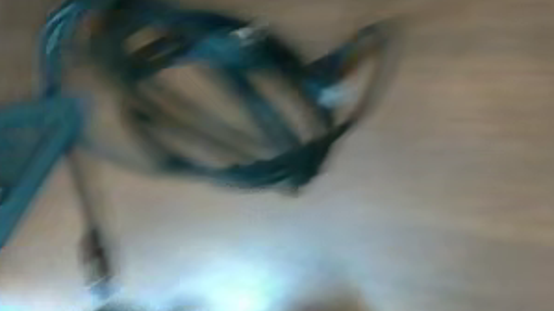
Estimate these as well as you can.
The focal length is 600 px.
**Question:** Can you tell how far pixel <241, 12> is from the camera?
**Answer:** 567mm

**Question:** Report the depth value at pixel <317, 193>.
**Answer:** 483mm

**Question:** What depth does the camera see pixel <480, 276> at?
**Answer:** 378mm

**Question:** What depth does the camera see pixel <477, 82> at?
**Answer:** 395mm

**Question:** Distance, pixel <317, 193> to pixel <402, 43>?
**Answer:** 133mm

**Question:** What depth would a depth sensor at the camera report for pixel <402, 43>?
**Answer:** 440mm

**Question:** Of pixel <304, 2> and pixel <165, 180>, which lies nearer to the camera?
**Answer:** pixel <304, 2>

